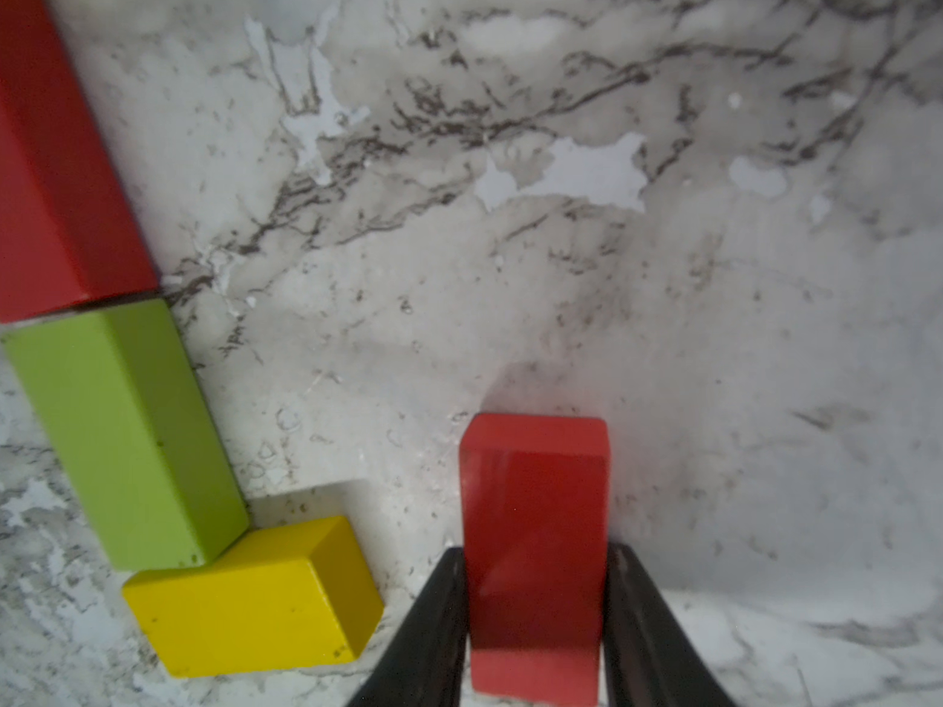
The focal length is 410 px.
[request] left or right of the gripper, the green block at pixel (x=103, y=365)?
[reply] Left.
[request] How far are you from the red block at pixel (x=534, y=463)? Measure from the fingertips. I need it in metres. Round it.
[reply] 0.03 metres.
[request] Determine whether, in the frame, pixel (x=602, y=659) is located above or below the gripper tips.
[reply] Below.
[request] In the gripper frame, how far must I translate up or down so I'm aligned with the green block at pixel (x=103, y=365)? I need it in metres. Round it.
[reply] Up: 0.04 metres.
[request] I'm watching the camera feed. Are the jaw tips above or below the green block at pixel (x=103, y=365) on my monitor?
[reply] Below.
